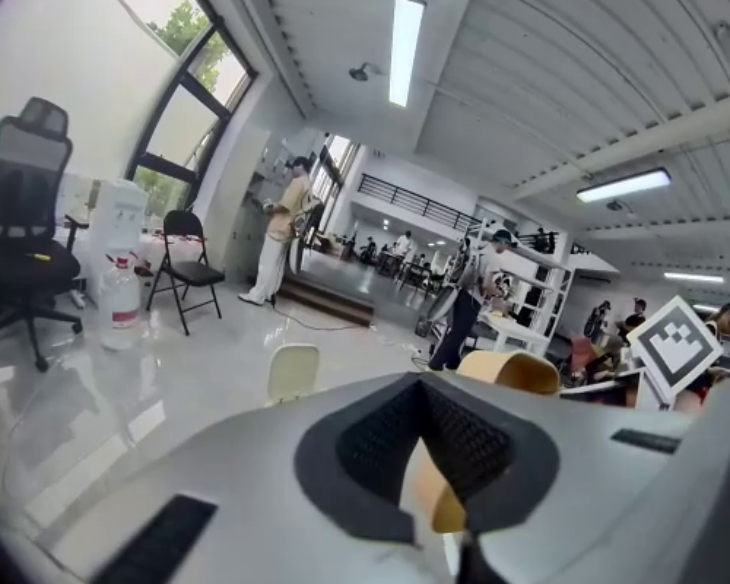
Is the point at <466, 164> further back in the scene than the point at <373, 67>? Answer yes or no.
yes
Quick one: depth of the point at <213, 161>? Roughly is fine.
approx. 208 cm
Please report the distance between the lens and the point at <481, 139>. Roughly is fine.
approx. 210 cm
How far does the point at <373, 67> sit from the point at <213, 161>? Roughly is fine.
approx. 202 cm
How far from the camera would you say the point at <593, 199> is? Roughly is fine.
approx. 154 cm
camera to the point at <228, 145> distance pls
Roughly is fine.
approx. 203 cm
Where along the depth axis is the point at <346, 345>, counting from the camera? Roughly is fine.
approx. 223 cm
